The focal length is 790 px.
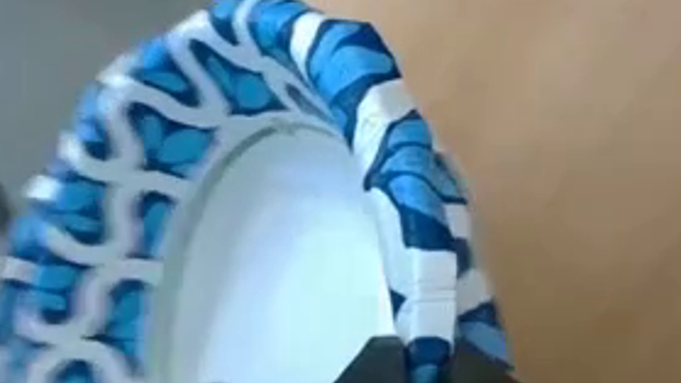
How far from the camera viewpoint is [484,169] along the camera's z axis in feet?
0.734

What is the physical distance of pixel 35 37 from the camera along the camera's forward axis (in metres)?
2.122

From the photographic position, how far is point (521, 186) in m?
0.215

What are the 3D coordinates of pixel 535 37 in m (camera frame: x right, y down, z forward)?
(0.055, -0.043, 0.225)

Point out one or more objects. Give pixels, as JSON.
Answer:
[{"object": "white blue-rimmed bowl", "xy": [220, 279]}]

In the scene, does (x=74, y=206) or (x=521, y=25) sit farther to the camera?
(x=521, y=25)

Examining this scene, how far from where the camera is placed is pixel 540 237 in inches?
8.19

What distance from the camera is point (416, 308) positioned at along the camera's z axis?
3.95 inches

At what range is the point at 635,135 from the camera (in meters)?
0.201

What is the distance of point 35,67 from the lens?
209.3 centimetres

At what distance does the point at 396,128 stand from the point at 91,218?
0.364ft

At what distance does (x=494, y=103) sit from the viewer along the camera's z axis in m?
0.227

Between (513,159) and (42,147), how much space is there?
76.89 inches

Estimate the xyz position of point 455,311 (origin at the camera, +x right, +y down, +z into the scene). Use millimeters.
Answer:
(15, 15, 101)

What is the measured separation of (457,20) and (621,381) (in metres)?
0.116
